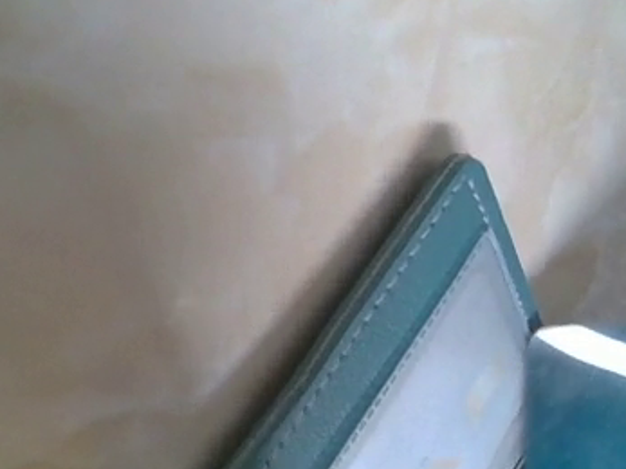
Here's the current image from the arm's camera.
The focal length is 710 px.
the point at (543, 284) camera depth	15.3 centimeters
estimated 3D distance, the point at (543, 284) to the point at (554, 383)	2.0 centimeters
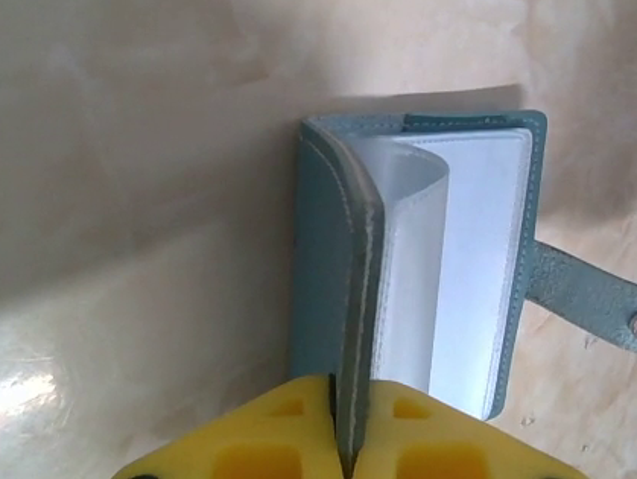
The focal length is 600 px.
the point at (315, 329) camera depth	13.0 centimeters
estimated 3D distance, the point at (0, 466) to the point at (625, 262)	26.1 centimeters
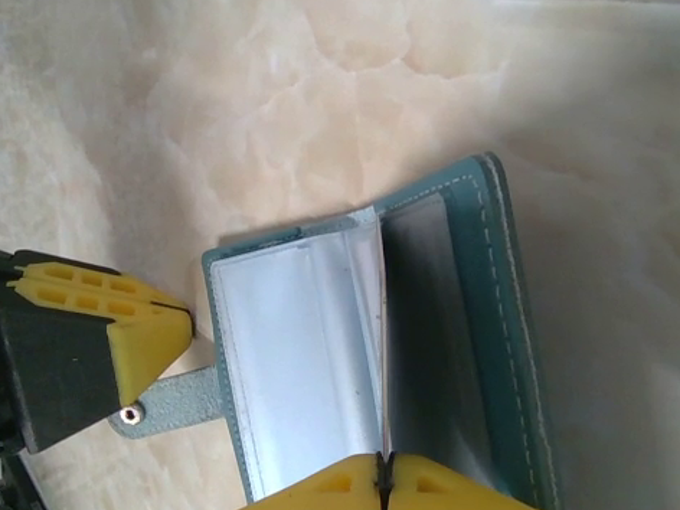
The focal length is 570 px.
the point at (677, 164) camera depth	9.7 centimeters
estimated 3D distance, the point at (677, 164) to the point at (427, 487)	7.1 centimeters
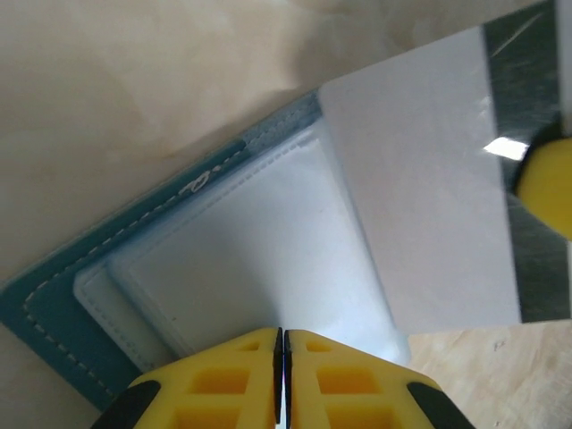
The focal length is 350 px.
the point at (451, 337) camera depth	17.0 centimeters
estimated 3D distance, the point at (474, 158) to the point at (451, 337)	12.0 centimeters
